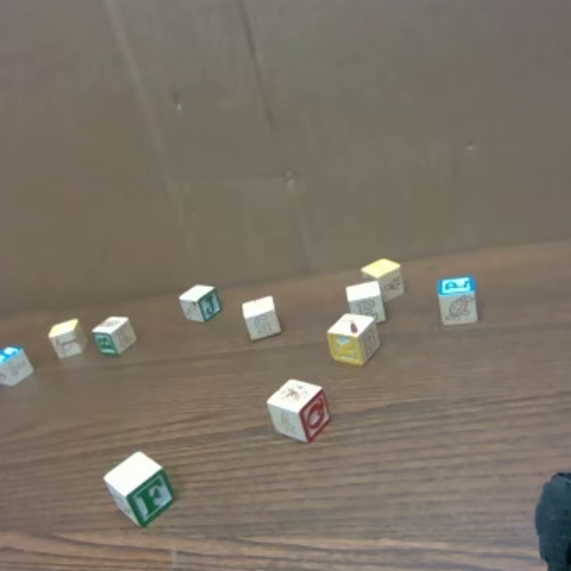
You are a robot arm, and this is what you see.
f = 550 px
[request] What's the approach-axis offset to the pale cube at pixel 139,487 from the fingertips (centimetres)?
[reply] About 19.4cm.
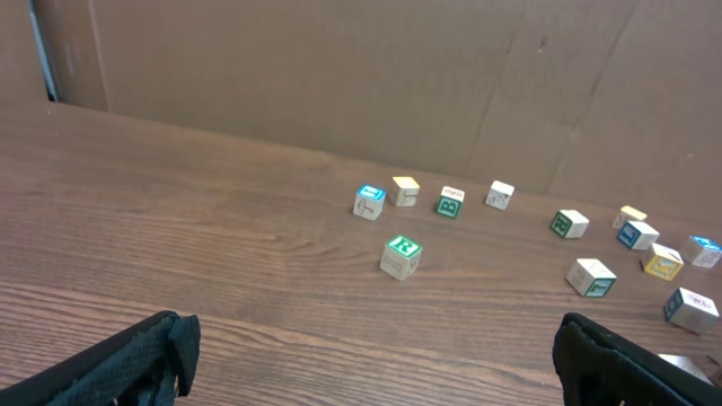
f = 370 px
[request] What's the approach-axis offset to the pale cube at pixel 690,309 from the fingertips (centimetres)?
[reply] About 21.7cm.
